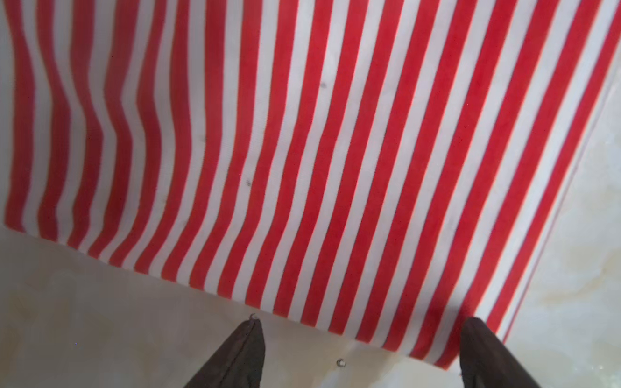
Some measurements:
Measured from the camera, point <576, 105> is 9.1 cm away.
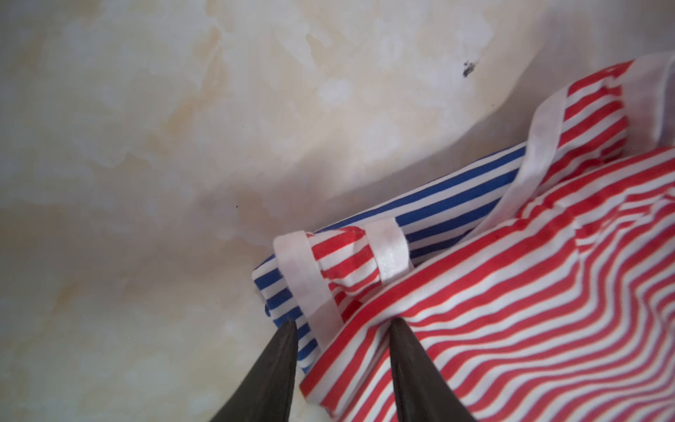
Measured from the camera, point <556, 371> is 11.0 cm away.
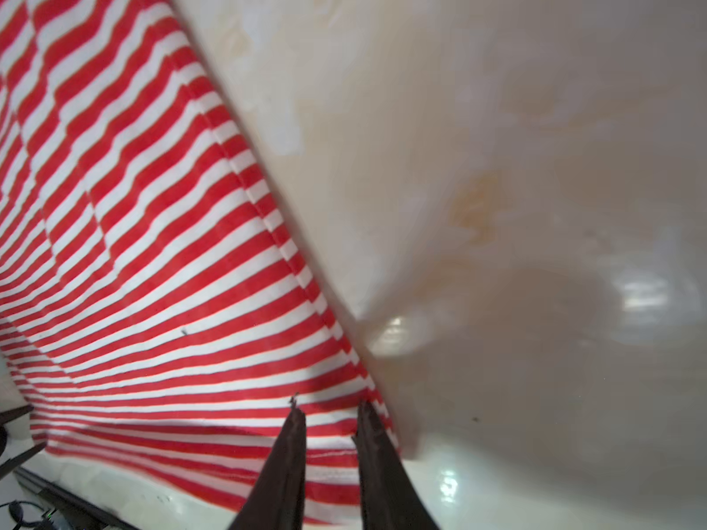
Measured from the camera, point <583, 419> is 7.7 cm away.
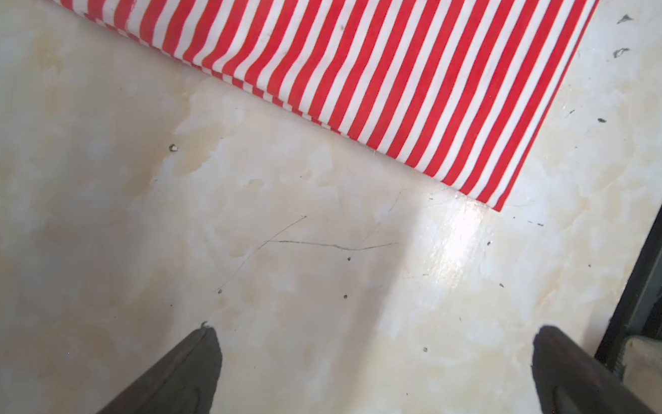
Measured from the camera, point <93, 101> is 15.9 cm away.
